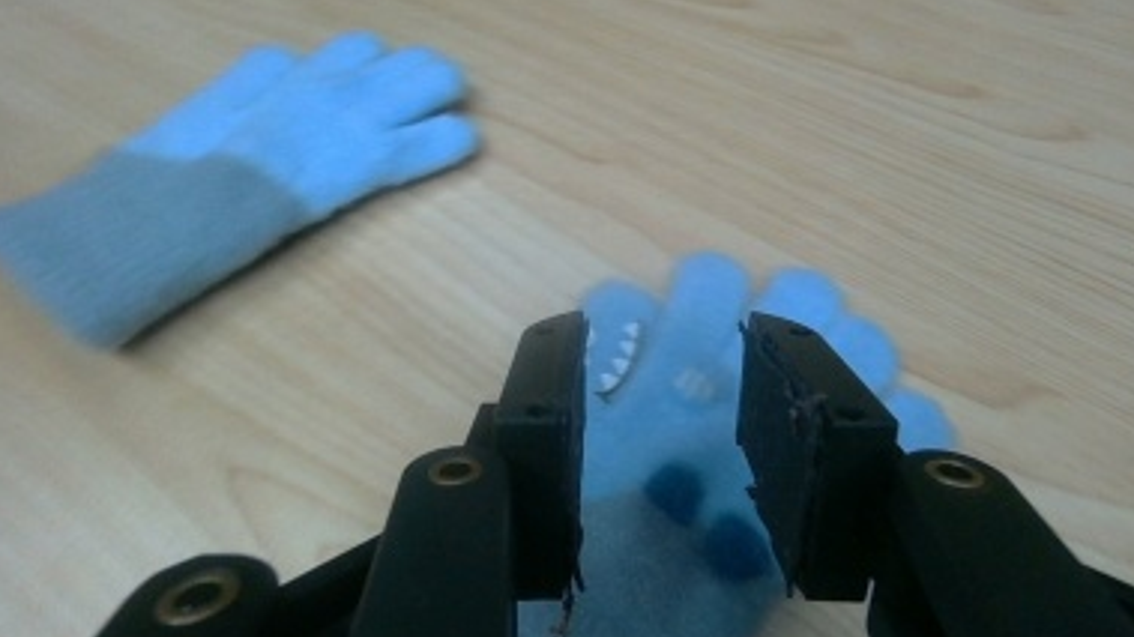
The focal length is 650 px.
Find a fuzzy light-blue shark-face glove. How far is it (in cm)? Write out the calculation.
Position in the image: (321, 127)
Opposite edges: (20, 286), (444, 58)
Size in the image = sqrt((444 - 20)^2 + (286 - 58)^2) = 481 px
Physical size: about 12.9 cm
Distance = focal length * physical size / size in the image = 650 * 12.9 / 481 = 17.4 cm
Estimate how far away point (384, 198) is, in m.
0.191
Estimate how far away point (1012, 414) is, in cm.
15.8
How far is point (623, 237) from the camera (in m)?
0.183
